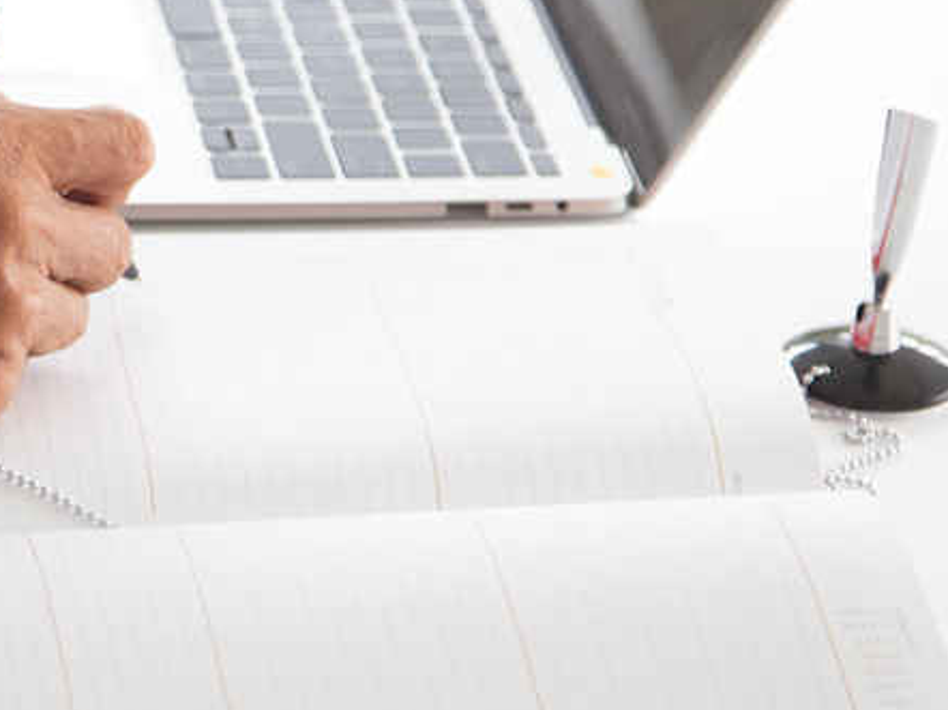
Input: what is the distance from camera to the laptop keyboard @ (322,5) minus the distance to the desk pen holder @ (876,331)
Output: 5.3 inches
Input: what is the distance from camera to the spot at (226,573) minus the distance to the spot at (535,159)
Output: -7.2 inches
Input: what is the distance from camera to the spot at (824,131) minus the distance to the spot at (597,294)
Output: 5.0 inches
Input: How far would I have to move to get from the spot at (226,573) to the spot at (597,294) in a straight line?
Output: 6.4 inches
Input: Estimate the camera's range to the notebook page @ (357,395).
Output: 27.9 inches
